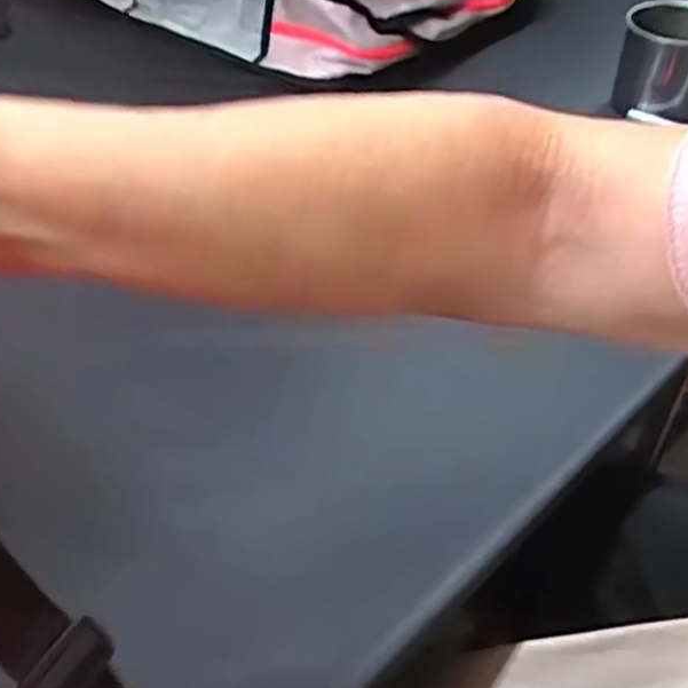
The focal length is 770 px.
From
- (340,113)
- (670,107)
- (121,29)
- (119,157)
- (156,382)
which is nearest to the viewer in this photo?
(119,157)

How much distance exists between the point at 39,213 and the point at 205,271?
5.7cm

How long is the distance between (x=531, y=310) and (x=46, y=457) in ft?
1.160

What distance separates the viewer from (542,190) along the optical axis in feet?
0.893

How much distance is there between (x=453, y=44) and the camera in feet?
2.969

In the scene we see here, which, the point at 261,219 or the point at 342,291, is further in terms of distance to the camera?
the point at 342,291

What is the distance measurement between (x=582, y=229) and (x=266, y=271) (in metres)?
0.113

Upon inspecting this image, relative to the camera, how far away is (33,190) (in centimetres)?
24.4

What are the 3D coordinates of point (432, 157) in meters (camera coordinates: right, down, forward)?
(0.030, -0.064, 0.264)

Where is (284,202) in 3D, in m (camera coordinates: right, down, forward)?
(-0.020, -0.048, 0.256)

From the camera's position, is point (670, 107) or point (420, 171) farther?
point (670, 107)

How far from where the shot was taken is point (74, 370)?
0.487 meters

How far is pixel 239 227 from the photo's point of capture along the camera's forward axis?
25.9 cm

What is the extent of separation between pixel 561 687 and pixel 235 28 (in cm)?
79.9

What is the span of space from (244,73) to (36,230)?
729 millimetres

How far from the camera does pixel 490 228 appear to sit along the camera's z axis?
0.901 feet

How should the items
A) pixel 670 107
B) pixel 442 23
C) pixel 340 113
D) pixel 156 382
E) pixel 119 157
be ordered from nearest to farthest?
pixel 119 157 → pixel 340 113 → pixel 156 382 → pixel 670 107 → pixel 442 23

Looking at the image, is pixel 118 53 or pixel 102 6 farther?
pixel 102 6

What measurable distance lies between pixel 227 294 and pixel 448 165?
0.298 feet

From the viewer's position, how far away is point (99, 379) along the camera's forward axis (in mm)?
493

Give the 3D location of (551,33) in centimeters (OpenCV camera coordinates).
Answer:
(28.0, -41.9, 103.0)

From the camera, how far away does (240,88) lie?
921 millimetres

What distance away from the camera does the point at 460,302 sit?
0.301m
